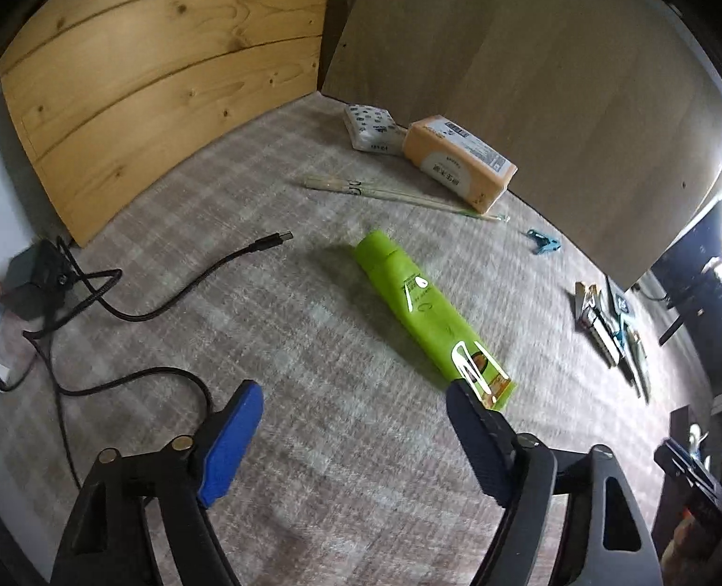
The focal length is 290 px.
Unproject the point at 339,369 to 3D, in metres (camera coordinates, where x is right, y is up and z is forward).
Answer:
(-0.012, -0.045, 0.167)

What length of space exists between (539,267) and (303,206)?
0.244 metres

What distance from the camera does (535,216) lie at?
1.058 feet

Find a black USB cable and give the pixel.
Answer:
(181, 291)

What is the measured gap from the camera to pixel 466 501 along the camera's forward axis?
140 millimetres

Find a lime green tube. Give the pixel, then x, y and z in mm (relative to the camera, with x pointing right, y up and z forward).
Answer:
[421, 305], at (38, -8, 182)

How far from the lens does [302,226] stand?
215 mm

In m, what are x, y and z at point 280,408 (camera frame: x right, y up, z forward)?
(-0.045, -0.064, 0.147)

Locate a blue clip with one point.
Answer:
(543, 242)

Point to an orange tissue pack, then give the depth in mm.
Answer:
(458, 162), 258 mm

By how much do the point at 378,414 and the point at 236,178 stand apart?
22.3 centimetres

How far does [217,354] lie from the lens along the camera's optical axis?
15.4 cm

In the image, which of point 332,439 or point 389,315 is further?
point 389,315

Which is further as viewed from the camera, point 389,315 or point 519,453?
point 389,315

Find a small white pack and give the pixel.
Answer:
[371, 127]

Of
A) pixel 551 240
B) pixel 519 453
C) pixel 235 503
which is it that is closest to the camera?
pixel 519 453

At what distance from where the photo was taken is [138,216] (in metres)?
0.187

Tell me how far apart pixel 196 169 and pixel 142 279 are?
126mm

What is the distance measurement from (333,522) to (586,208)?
0.449 meters

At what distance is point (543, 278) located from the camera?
0.846 ft

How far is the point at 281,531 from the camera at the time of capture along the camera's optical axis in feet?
0.366

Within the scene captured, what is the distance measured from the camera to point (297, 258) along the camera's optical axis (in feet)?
0.651
